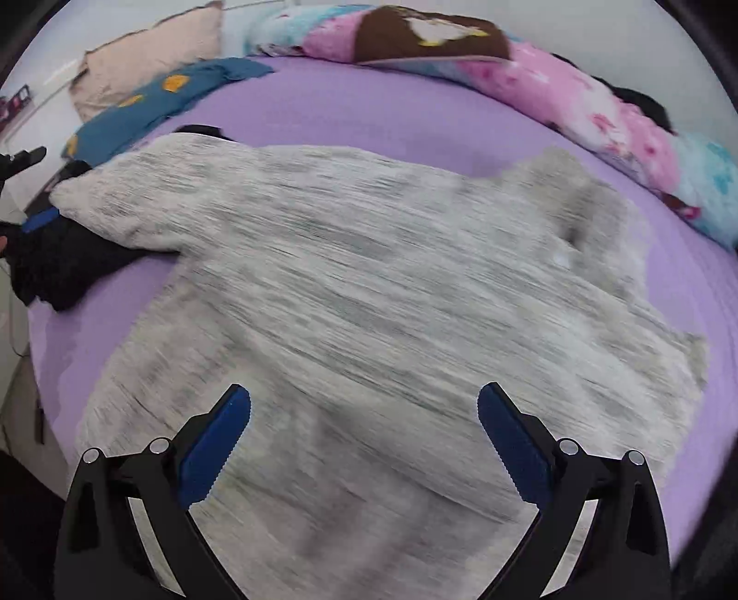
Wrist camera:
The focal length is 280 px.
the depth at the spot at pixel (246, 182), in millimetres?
268 millimetres.
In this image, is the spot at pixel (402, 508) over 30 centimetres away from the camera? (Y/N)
N.
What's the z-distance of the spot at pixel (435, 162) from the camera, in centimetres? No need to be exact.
34 centimetres.
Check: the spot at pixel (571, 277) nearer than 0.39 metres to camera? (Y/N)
Y.
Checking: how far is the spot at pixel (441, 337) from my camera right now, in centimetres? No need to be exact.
18 centimetres.
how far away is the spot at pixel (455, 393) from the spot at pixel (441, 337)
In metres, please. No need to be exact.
0.04 metres.
